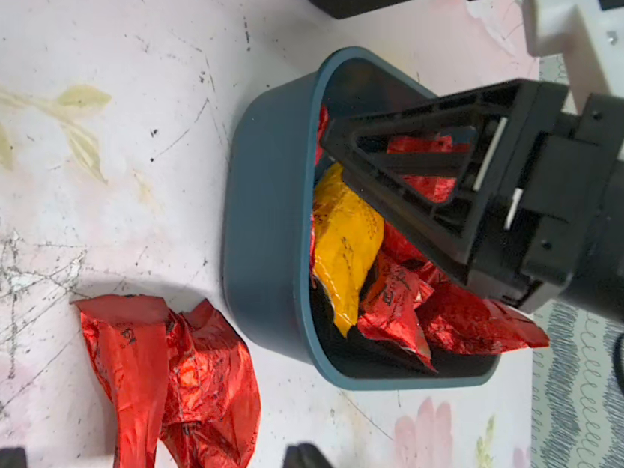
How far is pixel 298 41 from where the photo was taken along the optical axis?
0.347 metres

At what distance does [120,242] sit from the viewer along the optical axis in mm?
231

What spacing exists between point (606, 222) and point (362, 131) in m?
0.091

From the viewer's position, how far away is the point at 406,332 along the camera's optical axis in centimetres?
34.8

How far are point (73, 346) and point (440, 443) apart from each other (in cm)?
37.6

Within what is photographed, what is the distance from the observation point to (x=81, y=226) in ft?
0.697

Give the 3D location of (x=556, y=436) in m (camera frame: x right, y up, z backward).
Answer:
(0.272, -0.223, -0.748)

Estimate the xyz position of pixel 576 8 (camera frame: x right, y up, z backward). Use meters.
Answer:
(0.105, 0.090, -0.250)

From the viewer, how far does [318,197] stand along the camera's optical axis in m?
0.325

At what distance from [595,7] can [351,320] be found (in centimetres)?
18.1

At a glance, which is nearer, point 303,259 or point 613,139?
point 613,139

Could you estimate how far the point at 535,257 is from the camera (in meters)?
0.207

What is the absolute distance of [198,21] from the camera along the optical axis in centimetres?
27.3

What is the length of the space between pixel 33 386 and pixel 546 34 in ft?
0.878

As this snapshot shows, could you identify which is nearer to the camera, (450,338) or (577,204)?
(577,204)

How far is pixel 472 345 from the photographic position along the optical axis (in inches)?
15.43

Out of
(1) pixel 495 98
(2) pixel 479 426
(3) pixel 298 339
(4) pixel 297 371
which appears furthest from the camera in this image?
(2) pixel 479 426

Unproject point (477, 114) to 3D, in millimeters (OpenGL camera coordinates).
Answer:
(60, 45, -225)

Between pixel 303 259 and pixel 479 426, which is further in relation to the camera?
pixel 479 426

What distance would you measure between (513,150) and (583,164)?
2.0cm

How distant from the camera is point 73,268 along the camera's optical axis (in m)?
0.210

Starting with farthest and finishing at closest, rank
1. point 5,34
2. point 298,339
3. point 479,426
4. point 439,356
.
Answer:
point 479,426, point 439,356, point 298,339, point 5,34

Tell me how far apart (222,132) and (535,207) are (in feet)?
0.508
